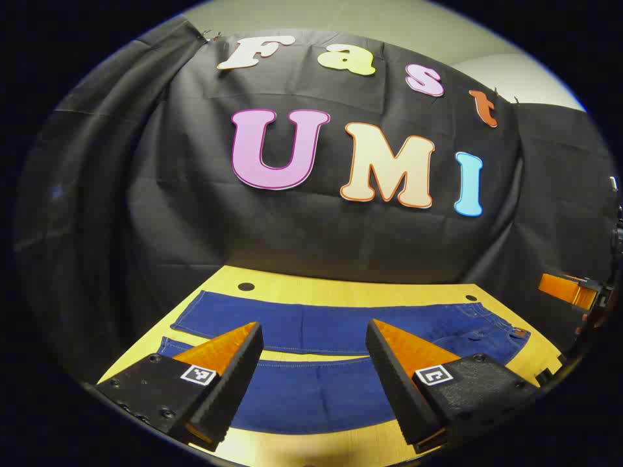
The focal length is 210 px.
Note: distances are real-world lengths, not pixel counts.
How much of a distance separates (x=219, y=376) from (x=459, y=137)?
35.93 inches

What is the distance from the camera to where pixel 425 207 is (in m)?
0.612

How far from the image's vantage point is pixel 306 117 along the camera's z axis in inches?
21.54

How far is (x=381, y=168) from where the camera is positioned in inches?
23.07

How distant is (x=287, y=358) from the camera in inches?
12.77

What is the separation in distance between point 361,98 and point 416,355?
74.2 centimetres

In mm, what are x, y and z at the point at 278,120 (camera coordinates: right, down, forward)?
(-106, -399, 555)

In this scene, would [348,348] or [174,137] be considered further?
[174,137]

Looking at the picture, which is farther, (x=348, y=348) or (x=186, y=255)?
(x=186, y=255)

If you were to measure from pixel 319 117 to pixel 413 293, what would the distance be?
28.65 inches

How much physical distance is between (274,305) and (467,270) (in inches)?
29.51

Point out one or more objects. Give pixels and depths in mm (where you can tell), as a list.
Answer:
- yellow table (356, 292): 623 mm
- cuffs (187, 318): 381 mm
- waist (512, 337)

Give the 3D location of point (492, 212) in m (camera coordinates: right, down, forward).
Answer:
(0.716, -0.100, 0.589)

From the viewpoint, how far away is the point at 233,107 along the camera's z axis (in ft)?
1.754

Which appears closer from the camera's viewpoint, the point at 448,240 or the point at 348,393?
the point at 348,393

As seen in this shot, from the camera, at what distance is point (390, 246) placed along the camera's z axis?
64.2 centimetres

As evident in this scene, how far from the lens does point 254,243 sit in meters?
0.662

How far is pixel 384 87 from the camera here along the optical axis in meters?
0.522
